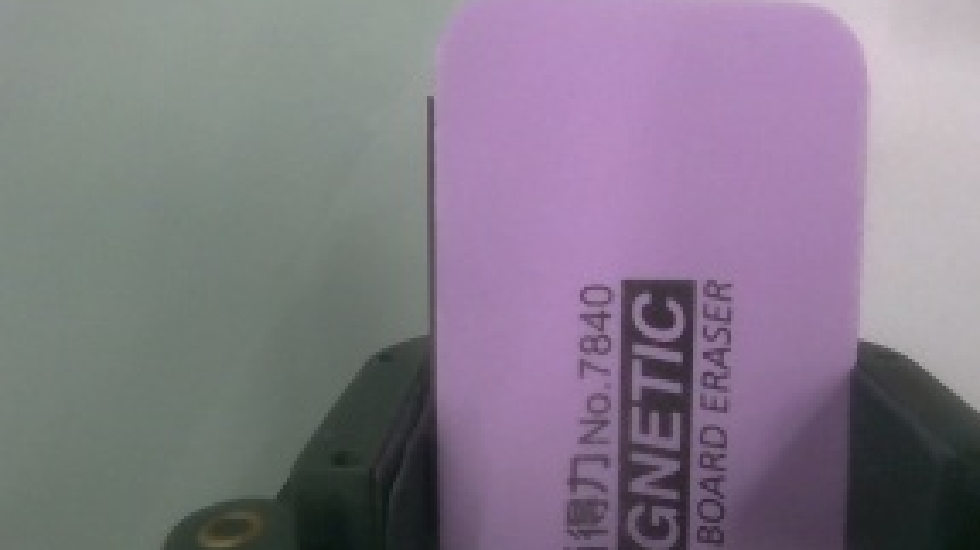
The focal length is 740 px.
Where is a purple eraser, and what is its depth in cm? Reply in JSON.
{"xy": [653, 117], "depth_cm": 7.8}
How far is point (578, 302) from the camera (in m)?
0.077
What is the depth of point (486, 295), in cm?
7.7
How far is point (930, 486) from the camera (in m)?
0.068
